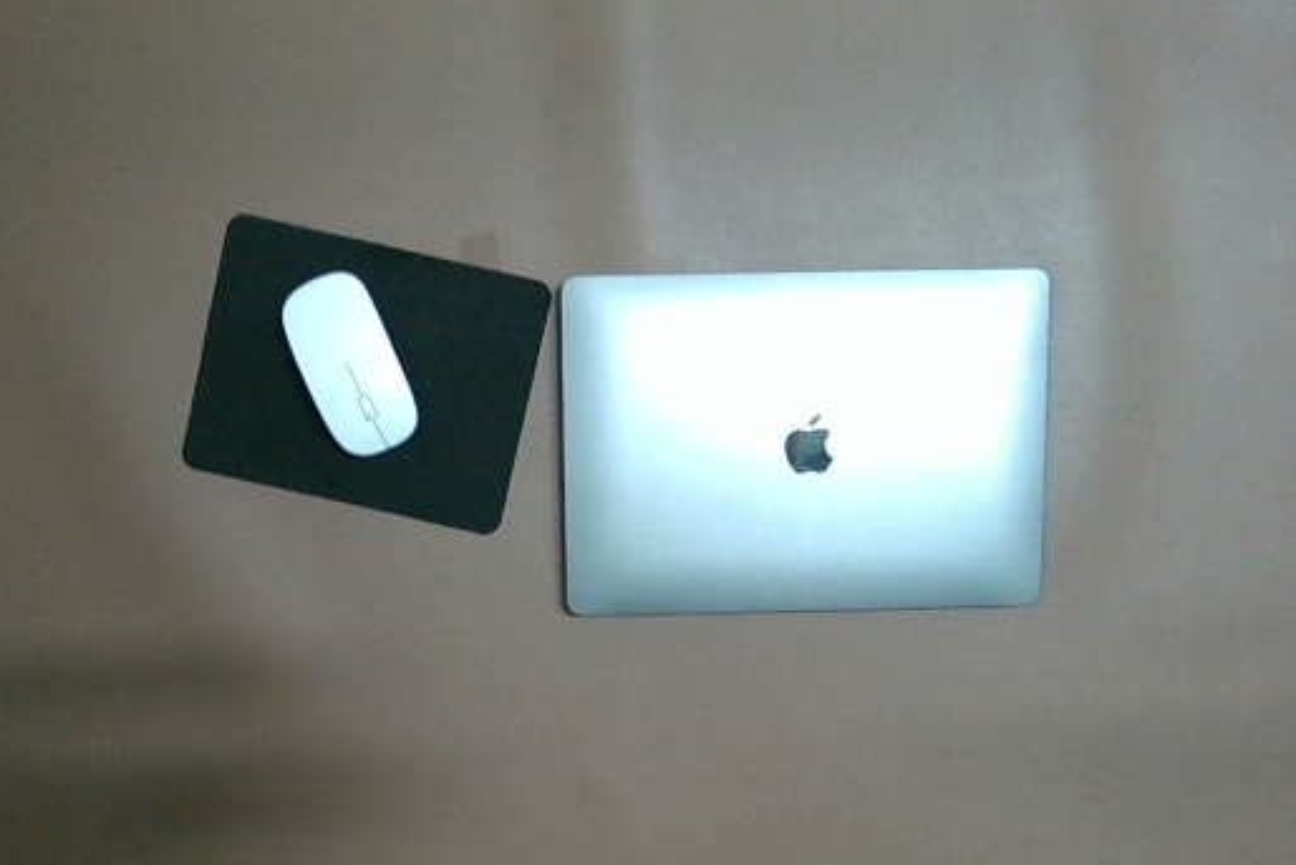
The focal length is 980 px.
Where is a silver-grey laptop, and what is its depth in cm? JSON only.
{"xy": [792, 440], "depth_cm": 61.0}
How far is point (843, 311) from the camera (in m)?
0.601
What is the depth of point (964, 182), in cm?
60.0
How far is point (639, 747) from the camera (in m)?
0.638
